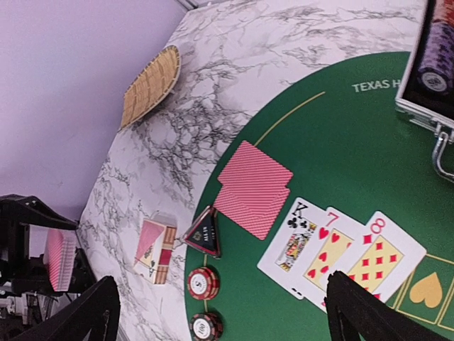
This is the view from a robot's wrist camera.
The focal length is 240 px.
Work out how far the gripper fingertips are from the card near (384,257).
1. 358 mm 2. 167 mm
Answer: 2.
